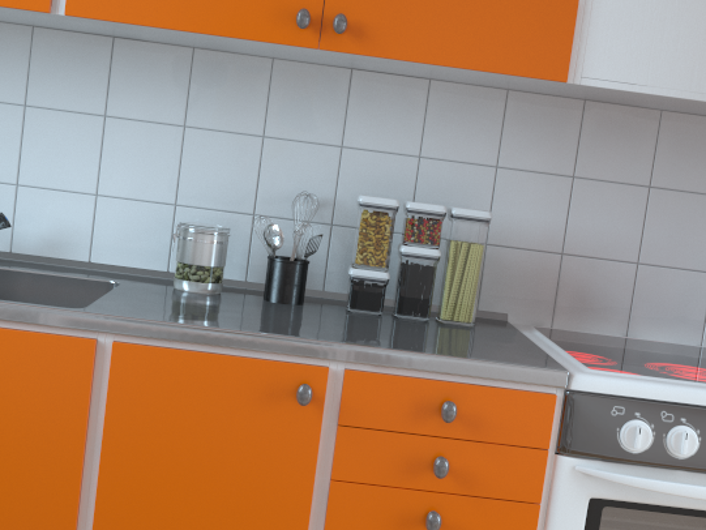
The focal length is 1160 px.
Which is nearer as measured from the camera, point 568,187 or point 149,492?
point 149,492

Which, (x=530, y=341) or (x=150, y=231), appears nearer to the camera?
(x=530, y=341)

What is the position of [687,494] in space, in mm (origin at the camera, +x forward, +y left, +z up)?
(2113, -613, -420)

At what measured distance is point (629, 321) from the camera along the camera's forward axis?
2.82 metres

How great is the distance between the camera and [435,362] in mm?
2124

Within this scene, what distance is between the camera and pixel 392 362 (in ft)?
6.96

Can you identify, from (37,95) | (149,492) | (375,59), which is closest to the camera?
(149,492)

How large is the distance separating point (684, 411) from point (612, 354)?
316 mm

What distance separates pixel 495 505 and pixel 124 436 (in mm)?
699

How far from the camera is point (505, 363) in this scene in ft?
7.00

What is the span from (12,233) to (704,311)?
5.50 ft

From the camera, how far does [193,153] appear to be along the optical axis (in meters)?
2.74

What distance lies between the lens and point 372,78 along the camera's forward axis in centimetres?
274

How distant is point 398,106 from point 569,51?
0.49m

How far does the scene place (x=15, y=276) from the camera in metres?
2.58

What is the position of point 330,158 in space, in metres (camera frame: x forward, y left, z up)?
(2.75, 0.05, 0.25)

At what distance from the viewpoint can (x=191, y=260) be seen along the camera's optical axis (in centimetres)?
255

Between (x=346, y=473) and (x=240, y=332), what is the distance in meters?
0.33

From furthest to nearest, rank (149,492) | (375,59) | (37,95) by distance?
1. (37,95)
2. (375,59)
3. (149,492)

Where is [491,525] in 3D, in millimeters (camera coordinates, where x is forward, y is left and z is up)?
(2157, -259, -488)

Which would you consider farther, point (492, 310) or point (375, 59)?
point (492, 310)

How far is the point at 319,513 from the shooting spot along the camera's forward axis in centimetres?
215

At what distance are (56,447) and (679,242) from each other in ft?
5.09
